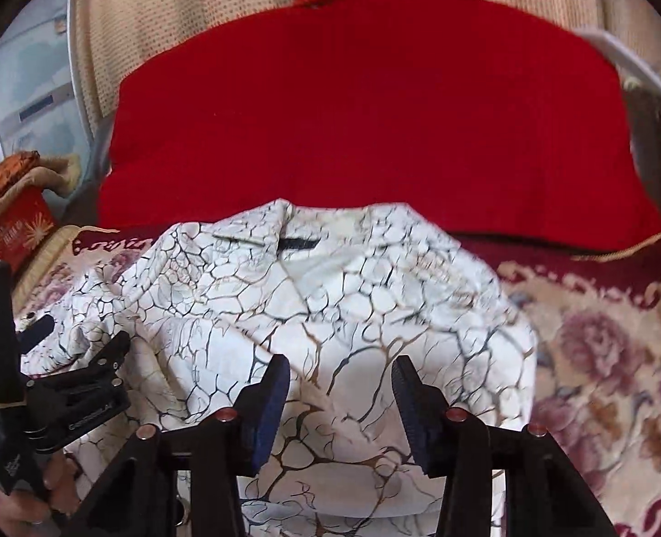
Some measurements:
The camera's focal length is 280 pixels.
Where in the image can you see the garment? Answer in JSON.
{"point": [310, 307]}

does the camera sit more than 66 cm from the surface at (255, 113)
Answer in JSON.
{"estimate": false}

